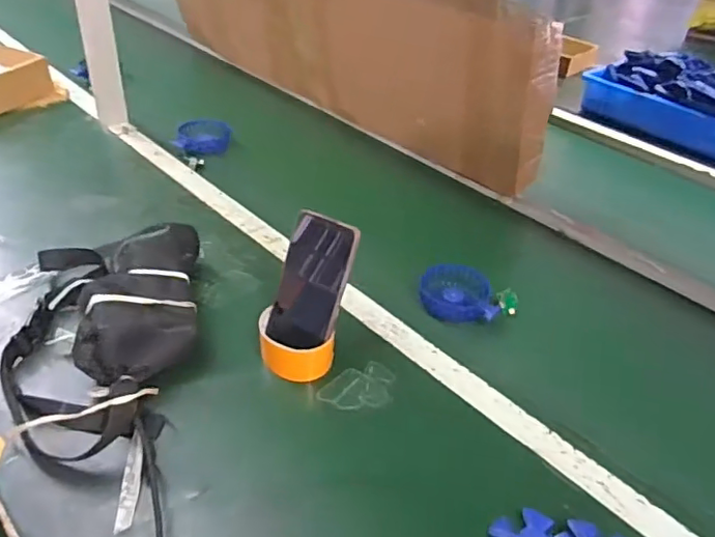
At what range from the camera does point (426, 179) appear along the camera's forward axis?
1300 millimetres

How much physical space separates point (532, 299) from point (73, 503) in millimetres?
856

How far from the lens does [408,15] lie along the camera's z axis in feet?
3.017

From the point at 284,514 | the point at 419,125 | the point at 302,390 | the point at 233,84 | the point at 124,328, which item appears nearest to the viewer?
the point at 284,514

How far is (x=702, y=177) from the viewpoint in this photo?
1.149 meters

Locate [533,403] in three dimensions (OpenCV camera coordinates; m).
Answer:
(0.340, 0.262, 1.156)

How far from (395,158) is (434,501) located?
0.905 m

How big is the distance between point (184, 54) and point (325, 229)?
92.1 cm

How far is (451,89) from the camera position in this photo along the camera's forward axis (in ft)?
3.026

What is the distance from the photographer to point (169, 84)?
51.73 inches

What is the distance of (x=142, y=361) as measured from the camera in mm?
613

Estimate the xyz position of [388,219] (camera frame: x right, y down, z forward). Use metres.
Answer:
(0.069, -0.111, 1.344)

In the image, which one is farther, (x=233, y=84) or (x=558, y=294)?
(x=233, y=84)

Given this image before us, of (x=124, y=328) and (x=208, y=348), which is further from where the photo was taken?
(x=208, y=348)

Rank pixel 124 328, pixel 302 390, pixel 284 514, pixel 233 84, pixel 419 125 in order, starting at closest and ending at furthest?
pixel 284 514
pixel 124 328
pixel 302 390
pixel 419 125
pixel 233 84

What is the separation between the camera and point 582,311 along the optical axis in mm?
1062

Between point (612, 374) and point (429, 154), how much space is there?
0.505 metres

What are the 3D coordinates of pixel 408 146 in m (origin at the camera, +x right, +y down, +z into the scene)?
(0.095, -0.226, 1.106)

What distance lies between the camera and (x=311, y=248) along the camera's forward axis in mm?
640

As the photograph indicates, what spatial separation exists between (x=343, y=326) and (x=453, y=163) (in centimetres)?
45.6

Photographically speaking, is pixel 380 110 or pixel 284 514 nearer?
pixel 284 514

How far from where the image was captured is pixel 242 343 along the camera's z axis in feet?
2.281

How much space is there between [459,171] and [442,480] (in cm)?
60.6
